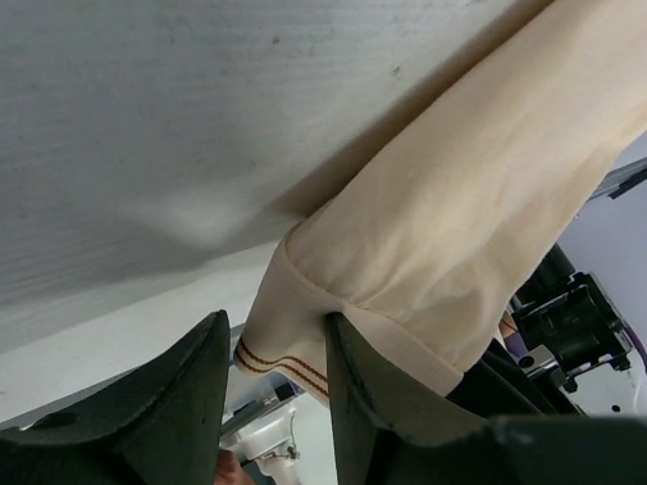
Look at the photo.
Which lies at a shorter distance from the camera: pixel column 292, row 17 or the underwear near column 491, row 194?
Pixel column 292, row 17
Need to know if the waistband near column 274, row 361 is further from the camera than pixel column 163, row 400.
Yep
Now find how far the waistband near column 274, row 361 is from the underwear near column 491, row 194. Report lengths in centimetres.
Approx. 7.8 centimetres
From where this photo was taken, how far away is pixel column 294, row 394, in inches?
Approx. 33.6 inches
